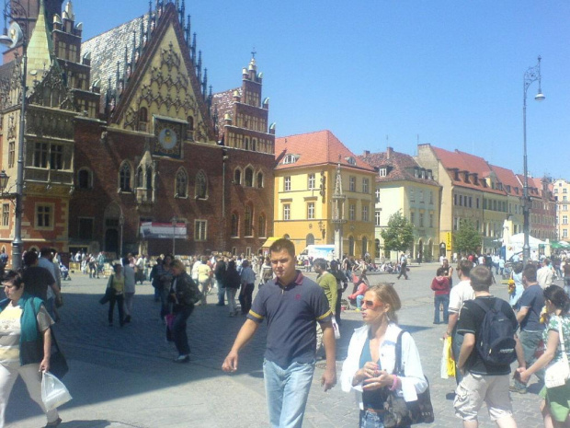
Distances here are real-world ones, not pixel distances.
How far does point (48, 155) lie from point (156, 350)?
99.6 ft

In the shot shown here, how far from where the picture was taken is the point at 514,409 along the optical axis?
7223 mm

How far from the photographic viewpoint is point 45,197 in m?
37.9

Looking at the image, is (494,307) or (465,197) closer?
(494,307)

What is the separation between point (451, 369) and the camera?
698 cm

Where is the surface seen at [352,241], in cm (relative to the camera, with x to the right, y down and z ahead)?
(647, 264, 5828)

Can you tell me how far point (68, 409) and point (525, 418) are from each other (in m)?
5.14

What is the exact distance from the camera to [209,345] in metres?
11.6

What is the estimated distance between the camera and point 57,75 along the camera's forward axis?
125 ft

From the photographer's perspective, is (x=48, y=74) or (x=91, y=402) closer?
(x=91, y=402)

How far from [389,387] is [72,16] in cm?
4347

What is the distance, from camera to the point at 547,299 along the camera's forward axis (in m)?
5.66

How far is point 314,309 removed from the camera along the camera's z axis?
15.8 feet

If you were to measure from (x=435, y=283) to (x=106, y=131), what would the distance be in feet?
108

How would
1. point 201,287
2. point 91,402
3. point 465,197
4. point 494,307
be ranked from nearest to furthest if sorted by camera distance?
point 494,307, point 91,402, point 201,287, point 465,197

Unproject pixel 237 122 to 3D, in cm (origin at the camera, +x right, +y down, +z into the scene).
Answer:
(-396, -761, 5091)

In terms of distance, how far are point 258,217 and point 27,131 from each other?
855 inches

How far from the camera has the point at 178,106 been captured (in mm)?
47312

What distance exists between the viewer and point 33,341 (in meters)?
5.74

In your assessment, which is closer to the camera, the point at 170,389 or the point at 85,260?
the point at 170,389

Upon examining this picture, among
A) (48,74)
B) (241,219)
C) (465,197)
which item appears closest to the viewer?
(48,74)

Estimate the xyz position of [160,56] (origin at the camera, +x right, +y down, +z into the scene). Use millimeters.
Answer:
(-9519, -12013, 46500)

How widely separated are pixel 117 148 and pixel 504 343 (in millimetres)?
41342
